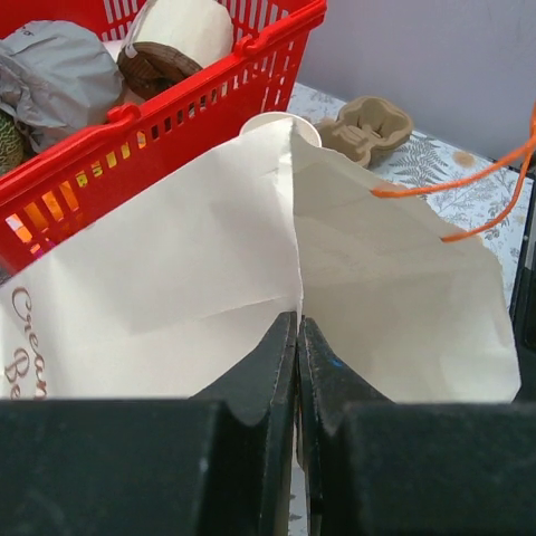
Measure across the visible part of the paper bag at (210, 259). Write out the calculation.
Physical span: about 27.3 cm
Endpoints: (42, 258), (497, 263)
Span in pixels = sqrt((497 - 42)^2 + (263 - 258)^2) = 455 px
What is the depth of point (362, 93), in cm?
81.0
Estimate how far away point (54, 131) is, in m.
0.47
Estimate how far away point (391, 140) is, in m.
0.65
